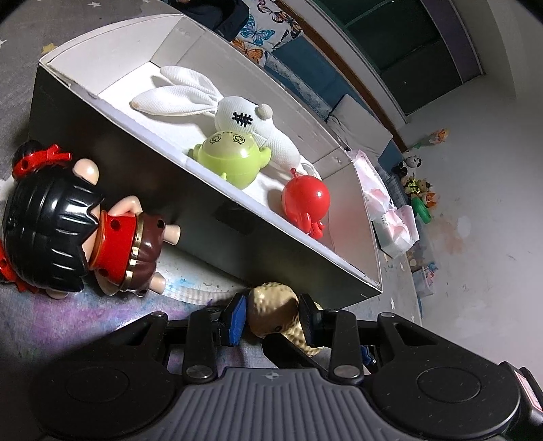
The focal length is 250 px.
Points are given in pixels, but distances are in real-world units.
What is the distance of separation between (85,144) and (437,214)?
8.011ft

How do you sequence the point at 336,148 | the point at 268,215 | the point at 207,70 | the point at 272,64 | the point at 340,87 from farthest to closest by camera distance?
1. the point at 340,87
2. the point at 272,64
3. the point at 336,148
4. the point at 207,70
5. the point at 268,215

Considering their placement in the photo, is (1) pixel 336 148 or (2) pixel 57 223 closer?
(2) pixel 57 223

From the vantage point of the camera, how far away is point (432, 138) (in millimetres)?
2123

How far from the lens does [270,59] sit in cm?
141.3

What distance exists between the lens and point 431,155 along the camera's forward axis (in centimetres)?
213.6

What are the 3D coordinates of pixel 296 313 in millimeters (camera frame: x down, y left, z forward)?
(48, -15, 157)

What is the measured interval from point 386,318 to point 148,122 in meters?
0.214

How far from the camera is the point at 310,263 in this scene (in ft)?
0.515

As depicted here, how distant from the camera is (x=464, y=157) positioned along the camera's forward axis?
1827 mm

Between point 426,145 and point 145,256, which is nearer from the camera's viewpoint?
point 145,256

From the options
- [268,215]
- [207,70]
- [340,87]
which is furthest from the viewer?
[340,87]

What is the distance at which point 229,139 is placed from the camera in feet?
0.543

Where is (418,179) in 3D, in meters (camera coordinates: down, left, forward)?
(-0.593, -1.452, 2.180)

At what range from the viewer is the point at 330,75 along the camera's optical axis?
1564 millimetres

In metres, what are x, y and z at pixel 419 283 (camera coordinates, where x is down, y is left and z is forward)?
(0.344, -1.112, 1.682)

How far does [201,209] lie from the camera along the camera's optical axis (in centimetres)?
12.1

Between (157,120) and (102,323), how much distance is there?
0.165m

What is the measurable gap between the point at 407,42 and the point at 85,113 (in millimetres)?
3021

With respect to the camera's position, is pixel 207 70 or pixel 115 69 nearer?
pixel 115 69

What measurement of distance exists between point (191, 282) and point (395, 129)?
2927mm

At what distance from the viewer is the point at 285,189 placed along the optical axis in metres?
0.238

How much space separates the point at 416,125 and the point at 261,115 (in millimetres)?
2996
